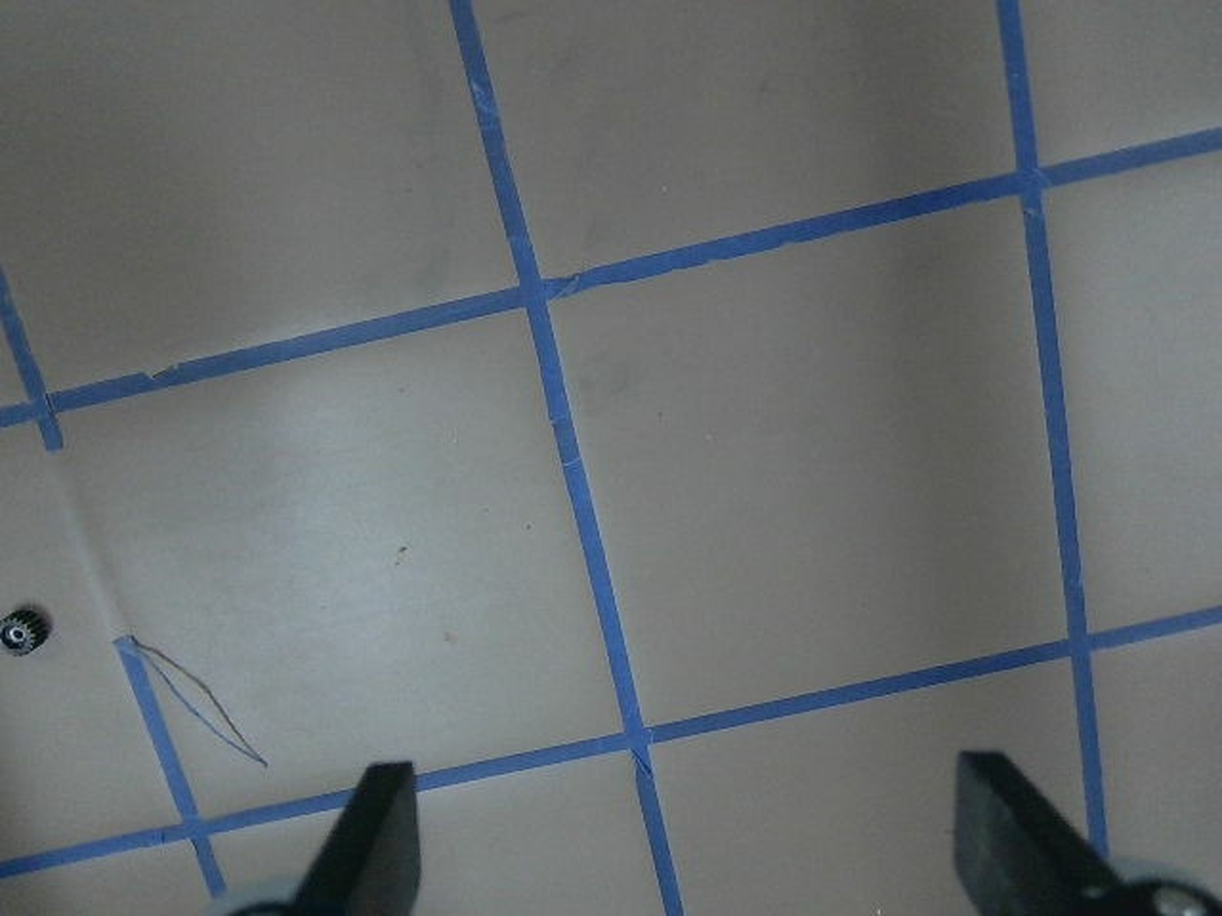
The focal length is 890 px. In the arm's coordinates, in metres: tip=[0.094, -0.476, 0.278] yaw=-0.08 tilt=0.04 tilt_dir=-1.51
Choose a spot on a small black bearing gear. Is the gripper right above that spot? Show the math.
Small black bearing gear: at (27, 628)
Where the gripper would land: (636, 486)
Offset right in the image ≈ -0.312 m
Offset up in the image ≈ -0.066 m
Image right, in the arm's axes = (cos(yaw), sin(yaw)) = (cos(-0.08), sin(-0.08)) = (0.997, -0.080)
Image up, in the arm's axes = (-sin(yaw), cos(yaw)) = (0.080, 0.997)
Move = offset right × image right + offset up × image up = -0.312 × (0.997, -0.080) + (-0.066) × (0.080, 0.997) = (-0.316, -0.041) m
New position = tip + move = (0.094, -0.476) + (-0.316, -0.041) = (-0.222, -0.517) m
Length of the move = √((-0.316)² + (-0.041)²) = 0.319 m
Lined up (within 0.02 m)? 0.319 ≥ 0.02, so no
